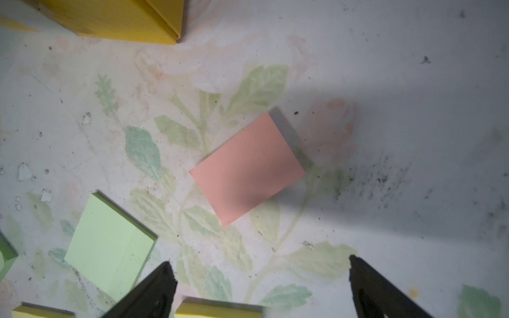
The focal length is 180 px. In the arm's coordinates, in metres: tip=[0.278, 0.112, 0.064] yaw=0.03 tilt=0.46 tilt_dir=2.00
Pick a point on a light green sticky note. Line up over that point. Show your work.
Light green sticky note: at (112, 243)
Going straight down, the gripper lands at: (276, 228)
Error right in the picture ≈ -0.156 m
Error up in the picture ≈ -0.023 m
Picture right, in the arm's axes = (cos(yaw), sin(yaw)) = (cos(0.03), sin(0.03)) = (1.000, 0.030)
Picture up, in the arm's axes = (-sin(yaw), cos(yaw)) = (-0.030, 1.000)
Move = error right × picture right + error up × picture up = -0.156 × (1.000, 0.030) + (-0.023) × (-0.030, 1.000) = (-0.155, -0.028) m
New position = tip + move = (0.278, 0.112) + (-0.155, -0.028) = (0.123, 0.084) m
Distance to move = √((-0.155)² + (-0.028)²) = 0.158 m
Lined up before the move (within 0.02 m)? 0.158 ≥ 0.02, so no
